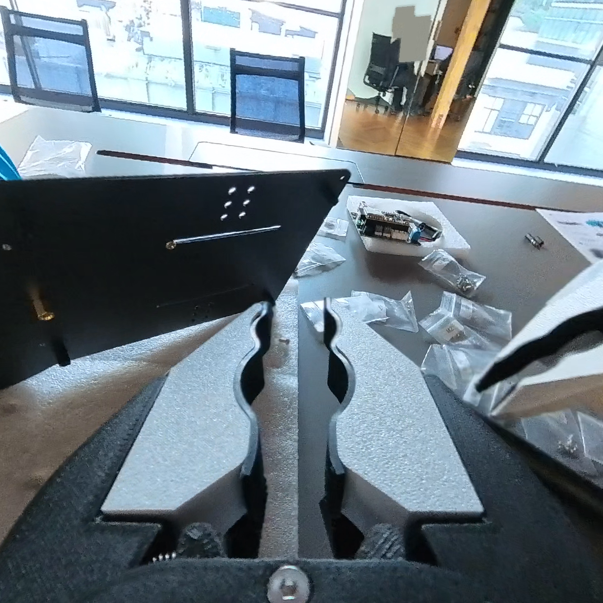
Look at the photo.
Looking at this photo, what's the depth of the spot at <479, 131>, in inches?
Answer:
140.4 in
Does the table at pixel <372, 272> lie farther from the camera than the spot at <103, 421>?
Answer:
yes
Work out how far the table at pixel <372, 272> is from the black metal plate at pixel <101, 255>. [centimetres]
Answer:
25.9 cm
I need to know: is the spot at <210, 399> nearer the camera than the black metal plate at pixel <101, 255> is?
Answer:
yes
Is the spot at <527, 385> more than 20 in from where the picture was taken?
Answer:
no
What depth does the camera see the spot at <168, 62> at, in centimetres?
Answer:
315.0 cm
